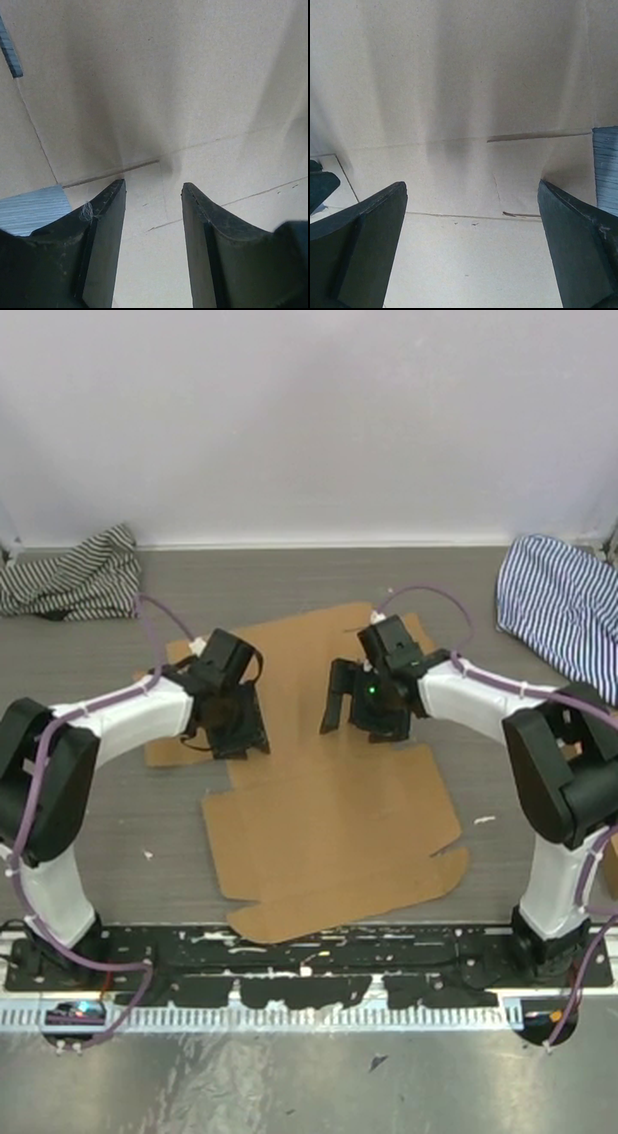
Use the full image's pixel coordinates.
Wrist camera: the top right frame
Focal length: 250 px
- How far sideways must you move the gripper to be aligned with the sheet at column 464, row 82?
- 0.3 centimeters left
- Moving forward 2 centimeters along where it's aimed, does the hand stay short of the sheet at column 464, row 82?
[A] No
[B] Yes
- [B]
